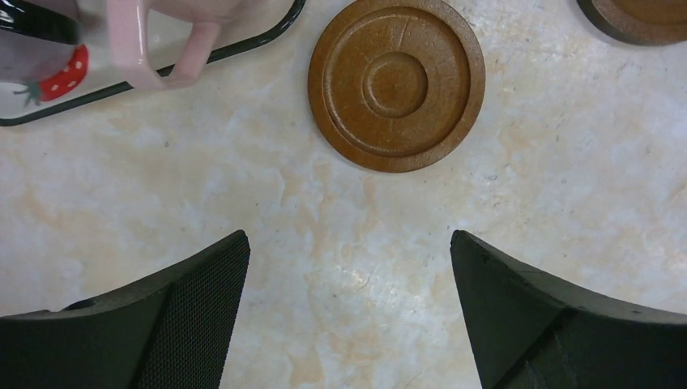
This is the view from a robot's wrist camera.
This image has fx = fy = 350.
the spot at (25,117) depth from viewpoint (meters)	0.24
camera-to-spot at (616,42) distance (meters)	0.21
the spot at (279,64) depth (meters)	0.23
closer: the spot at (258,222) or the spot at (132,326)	spot at (132,326)
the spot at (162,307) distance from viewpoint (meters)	0.08
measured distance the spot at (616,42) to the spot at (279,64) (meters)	0.21
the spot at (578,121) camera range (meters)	0.22
